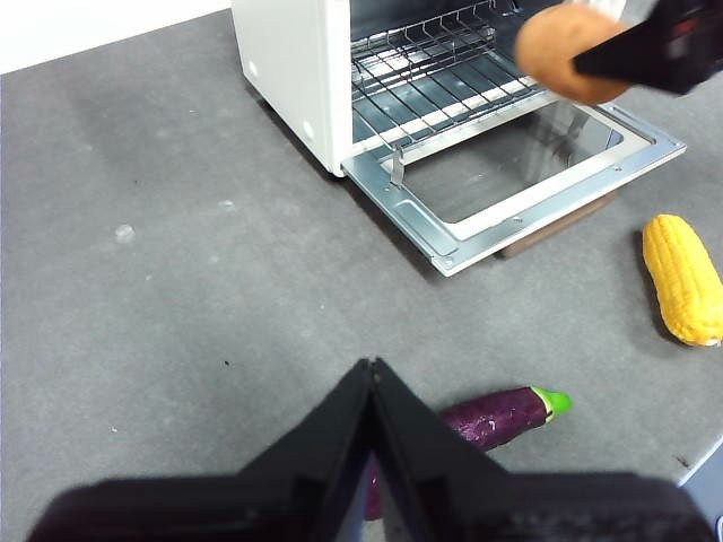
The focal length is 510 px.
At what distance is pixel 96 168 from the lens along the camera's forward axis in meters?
0.518

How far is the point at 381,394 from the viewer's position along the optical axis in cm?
10.6

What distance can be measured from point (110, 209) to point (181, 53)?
0.926 feet

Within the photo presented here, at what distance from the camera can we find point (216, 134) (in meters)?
0.557

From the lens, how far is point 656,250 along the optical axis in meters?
0.433

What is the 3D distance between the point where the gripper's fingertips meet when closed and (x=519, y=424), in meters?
0.239

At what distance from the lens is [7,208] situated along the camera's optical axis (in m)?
0.482

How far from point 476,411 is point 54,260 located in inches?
14.63

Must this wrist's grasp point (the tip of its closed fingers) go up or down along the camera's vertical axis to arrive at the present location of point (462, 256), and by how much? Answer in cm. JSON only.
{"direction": "up", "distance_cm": 4.1}

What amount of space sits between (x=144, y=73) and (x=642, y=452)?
0.648 m

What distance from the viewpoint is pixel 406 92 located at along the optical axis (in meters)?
0.567

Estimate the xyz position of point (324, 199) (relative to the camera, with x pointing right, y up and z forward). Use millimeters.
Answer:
(-44, 71, 498)

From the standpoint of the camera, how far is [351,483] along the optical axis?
0.306ft

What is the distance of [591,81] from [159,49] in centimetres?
54.6

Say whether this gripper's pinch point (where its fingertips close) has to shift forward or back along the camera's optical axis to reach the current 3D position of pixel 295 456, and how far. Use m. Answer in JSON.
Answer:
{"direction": "back", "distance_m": 0.040}

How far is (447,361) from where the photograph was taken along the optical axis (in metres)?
0.390

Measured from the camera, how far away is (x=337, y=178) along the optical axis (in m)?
0.516

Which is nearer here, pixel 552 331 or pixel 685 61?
pixel 685 61

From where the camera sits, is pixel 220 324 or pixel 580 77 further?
pixel 220 324

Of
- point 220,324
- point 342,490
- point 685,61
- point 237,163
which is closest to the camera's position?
point 342,490

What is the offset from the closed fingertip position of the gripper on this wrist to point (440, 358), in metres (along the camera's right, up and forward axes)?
(0.052, -0.037, 0.268)

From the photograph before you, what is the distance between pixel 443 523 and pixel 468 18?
2.051ft

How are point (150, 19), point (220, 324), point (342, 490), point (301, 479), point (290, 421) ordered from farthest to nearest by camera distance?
point (150, 19) > point (220, 324) > point (290, 421) > point (342, 490) > point (301, 479)

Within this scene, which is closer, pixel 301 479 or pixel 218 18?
pixel 301 479

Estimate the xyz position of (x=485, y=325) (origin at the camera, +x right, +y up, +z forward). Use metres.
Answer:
(0.092, -0.043, 0.411)

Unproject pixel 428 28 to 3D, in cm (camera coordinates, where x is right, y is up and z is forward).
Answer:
(6.5, 27.1, 57.5)

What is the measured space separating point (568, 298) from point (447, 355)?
0.119m
